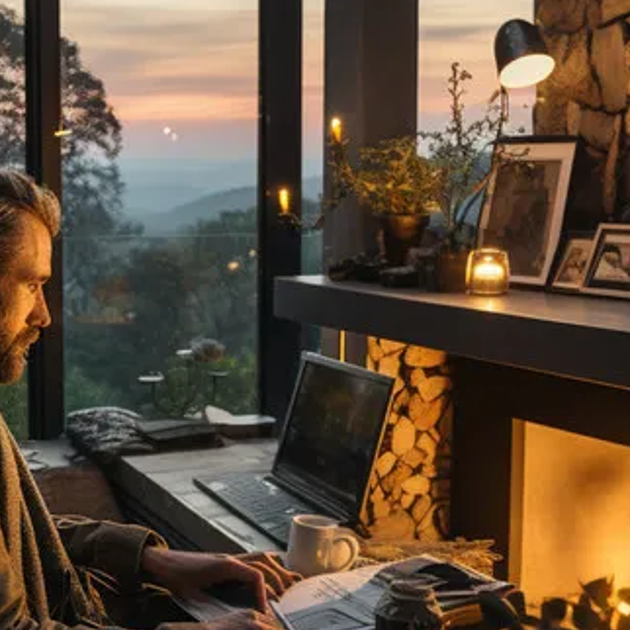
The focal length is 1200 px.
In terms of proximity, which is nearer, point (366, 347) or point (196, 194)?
point (366, 347)

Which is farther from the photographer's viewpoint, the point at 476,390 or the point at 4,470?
the point at 476,390

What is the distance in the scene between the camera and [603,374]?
215cm

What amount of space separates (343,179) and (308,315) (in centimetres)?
45

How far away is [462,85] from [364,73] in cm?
134

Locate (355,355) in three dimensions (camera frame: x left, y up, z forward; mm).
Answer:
(-110, -112, 3349)

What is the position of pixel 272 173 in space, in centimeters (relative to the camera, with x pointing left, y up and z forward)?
(16, 52, 443)

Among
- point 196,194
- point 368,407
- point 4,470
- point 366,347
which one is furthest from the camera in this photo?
point 196,194

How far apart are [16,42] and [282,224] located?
114cm

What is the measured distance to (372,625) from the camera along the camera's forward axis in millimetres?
1643

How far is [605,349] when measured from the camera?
2.15 meters

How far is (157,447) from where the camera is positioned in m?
3.97

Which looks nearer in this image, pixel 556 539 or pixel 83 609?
pixel 83 609

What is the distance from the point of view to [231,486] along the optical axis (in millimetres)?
3318

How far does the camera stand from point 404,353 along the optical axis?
10.6ft

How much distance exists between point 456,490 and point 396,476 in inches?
6.3

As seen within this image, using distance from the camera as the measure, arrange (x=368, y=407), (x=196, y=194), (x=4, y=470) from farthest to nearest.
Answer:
(x=196, y=194)
(x=368, y=407)
(x=4, y=470)

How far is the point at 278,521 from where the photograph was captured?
114 inches

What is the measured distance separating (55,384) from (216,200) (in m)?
0.90

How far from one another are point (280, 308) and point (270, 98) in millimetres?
1444

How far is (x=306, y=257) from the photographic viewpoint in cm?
458

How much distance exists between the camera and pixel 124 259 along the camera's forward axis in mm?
4311

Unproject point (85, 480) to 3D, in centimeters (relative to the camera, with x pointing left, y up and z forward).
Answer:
(76, -54, 389)
